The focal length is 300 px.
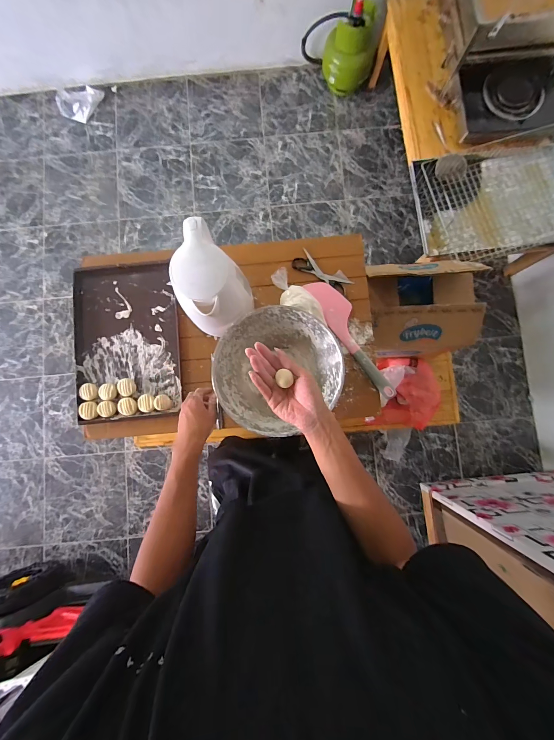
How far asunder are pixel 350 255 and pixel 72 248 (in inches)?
59.16

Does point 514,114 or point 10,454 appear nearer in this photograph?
point 514,114

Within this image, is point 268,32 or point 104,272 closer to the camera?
point 104,272

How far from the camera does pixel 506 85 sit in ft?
4.015

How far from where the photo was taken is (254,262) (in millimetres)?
728

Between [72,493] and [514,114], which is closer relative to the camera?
[514,114]

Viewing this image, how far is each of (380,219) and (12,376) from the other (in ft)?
6.572

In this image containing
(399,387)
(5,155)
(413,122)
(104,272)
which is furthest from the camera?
(5,155)

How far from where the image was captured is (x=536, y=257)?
1292 mm

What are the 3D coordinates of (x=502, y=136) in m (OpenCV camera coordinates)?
(0.863, -0.895, 1.155)

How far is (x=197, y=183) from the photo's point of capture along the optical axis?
5.092ft

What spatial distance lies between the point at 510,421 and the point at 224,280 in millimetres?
1555

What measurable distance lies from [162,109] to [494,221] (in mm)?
1680

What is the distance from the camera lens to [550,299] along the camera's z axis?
1.348 meters

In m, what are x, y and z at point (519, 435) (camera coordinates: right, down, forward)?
(1.138, 0.308, 1.416)

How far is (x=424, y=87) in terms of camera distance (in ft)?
3.909

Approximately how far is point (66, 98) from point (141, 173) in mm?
504

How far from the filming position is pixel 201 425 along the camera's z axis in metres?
0.551

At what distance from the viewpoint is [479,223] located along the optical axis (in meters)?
1.136

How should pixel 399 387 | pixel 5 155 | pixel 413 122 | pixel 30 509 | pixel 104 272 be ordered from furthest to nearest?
1. pixel 5 155
2. pixel 30 509
3. pixel 413 122
4. pixel 399 387
5. pixel 104 272

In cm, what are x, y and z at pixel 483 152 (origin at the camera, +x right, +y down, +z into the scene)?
(78.3, -82.6, 114.6)

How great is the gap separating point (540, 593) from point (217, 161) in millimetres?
2107

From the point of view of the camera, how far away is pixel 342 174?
1540 mm
